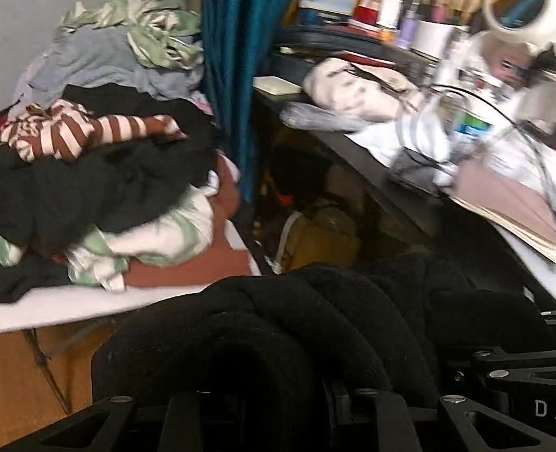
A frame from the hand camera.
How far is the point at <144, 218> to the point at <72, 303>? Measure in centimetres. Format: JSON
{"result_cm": 19.2}
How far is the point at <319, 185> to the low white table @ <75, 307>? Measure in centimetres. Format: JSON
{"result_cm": 73.3}
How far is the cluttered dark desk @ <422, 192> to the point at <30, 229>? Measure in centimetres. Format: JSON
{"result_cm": 61.2}
